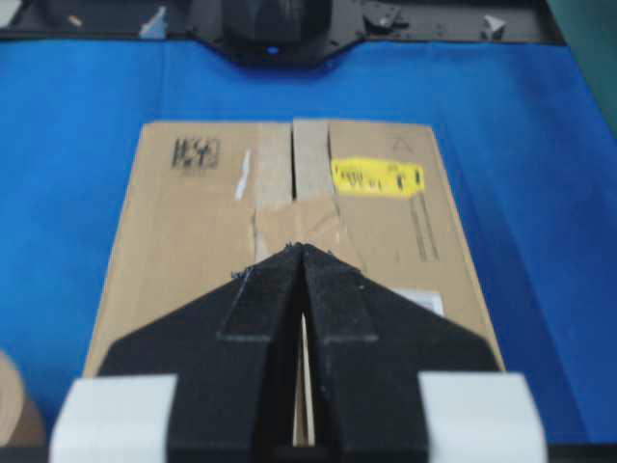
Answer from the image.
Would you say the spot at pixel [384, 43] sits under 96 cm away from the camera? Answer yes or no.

yes

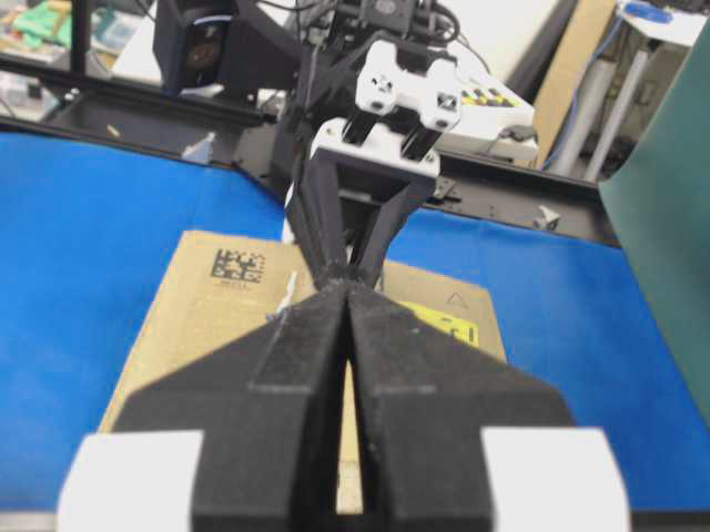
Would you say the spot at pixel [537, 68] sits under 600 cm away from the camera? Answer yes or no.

yes

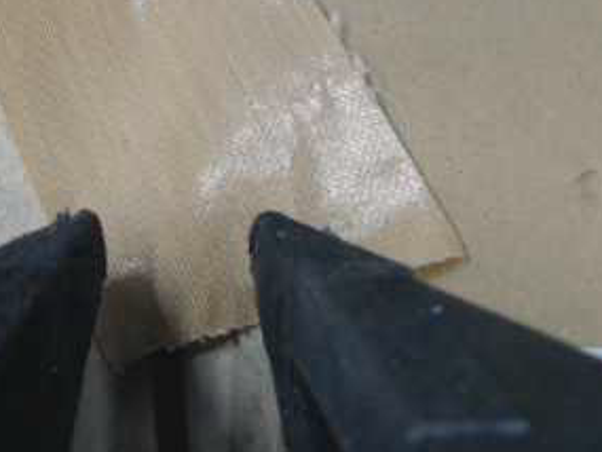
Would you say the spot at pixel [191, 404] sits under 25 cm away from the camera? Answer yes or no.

yes

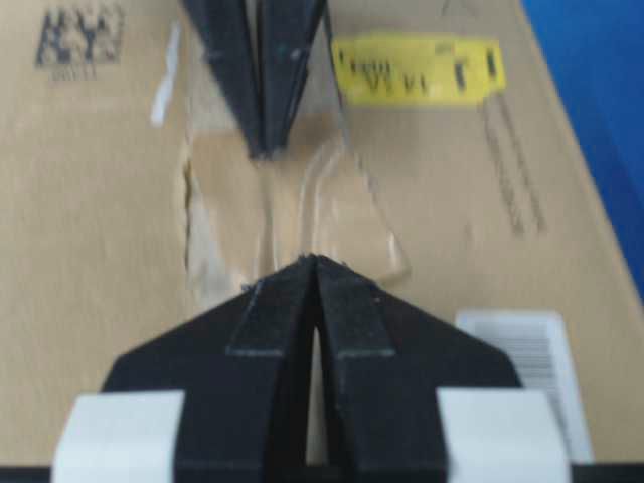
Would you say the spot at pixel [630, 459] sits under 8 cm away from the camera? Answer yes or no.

no

